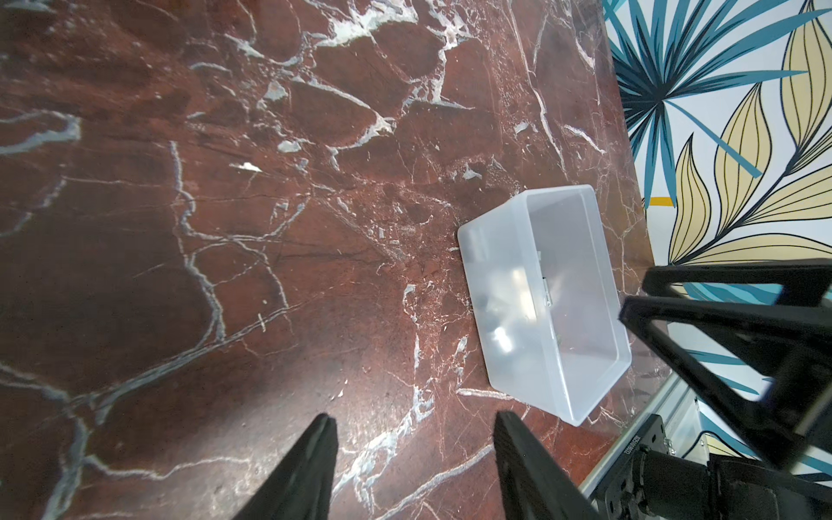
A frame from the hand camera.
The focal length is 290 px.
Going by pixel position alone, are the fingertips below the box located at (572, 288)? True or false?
True.
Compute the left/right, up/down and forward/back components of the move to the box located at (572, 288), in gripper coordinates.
Right: 5.8 inches / down: 2.3 inches / forward: 6.7 inches.
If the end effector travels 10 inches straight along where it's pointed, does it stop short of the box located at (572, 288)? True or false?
False.
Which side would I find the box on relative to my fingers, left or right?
right
